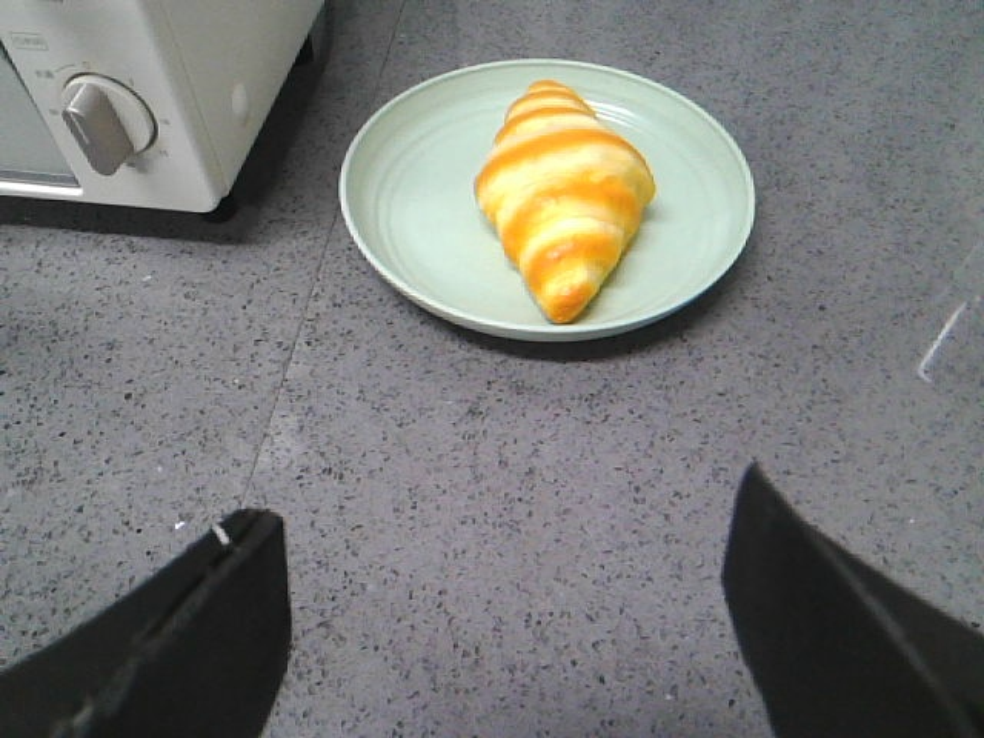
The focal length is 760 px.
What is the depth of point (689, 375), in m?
0.325
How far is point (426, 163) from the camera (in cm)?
40.3
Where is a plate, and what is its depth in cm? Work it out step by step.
Position in the image: (415, 222)
Edges: (342, 200), (754, 200)
Size in the image = 754 - 342 = 412 px
Physical size ≈ 19.2 cm
Depth = focal length · physical size / size in the image = 760 · 19.2 / 412 = 35.4 cm
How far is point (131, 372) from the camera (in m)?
0.326
